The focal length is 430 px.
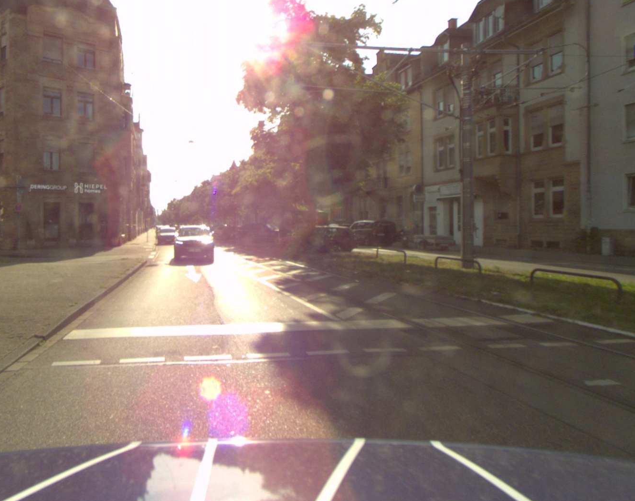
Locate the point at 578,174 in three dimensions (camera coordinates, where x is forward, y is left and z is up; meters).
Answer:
(23.50, -11.56, 3.64)

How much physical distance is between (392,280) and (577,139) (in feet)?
51.0

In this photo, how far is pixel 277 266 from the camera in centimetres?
1780

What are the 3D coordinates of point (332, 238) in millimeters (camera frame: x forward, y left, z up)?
(20630, -430, 591)

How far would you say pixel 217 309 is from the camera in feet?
27.6

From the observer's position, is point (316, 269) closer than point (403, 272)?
No

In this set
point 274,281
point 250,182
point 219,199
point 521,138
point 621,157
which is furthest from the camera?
point 219,199

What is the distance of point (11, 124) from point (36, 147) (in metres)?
1.96

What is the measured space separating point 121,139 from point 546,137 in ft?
83.2

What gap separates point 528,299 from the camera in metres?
10.2

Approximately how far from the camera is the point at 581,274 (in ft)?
54.9

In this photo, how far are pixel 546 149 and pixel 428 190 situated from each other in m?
9.67

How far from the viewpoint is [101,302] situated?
8.18 metres

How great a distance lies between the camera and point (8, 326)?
5821 mm

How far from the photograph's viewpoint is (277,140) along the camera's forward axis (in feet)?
75.0

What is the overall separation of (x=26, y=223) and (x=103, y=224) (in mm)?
4996

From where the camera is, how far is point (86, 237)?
27.2m

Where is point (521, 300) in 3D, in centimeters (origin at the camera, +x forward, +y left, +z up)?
(984, -379, -93)

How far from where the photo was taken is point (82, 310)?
23.4 ft

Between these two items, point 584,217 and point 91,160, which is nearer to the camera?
point 584,217

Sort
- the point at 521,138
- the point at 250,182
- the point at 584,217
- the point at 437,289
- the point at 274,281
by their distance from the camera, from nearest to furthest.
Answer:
the point at 437,289 < the point at 274,281 < the point at 584,217 < the point at 521,138 < the point at 250,182

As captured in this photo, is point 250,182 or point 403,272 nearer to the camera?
point 403,272

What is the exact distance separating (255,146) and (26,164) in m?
14.7
